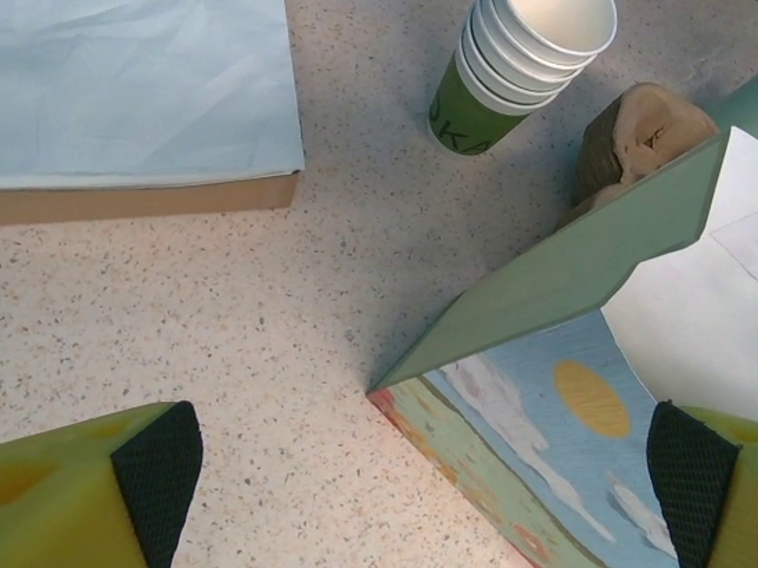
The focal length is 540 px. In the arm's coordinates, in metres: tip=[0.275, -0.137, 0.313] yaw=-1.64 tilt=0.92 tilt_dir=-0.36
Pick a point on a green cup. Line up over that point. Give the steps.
Green cup: pixel (470, 118)
Where the gripper would land: (267, 451)
Error right in the image ≈ 0.120 m
Error up in the image ≈ 0.240 m
Image right, in the arm's axes = (cos(yaw), sin(yaw)) = (cos(-1.64), sin(-1.64)) = (-0.069, -0.998)
Image up, in the arm's axes = (-sin(yaw), cos(yaw)) = (0.998, -0.069)
Move = error right * image right + error up * image up = 0.120 * (-0.069, -0.998) + 0.240 * (0.998, -0.069) = (0.231, -0.136) m
Target = tip + move = (0.275, -0.137) + (0.231, -0.136) = (0.506, -0.273) m
Length of the move = sqrt(0.231^2 + (-0.136)^2) = 0.268 m
Already lined up (within 0.02 m)? 0.268 >= 0.02, so no
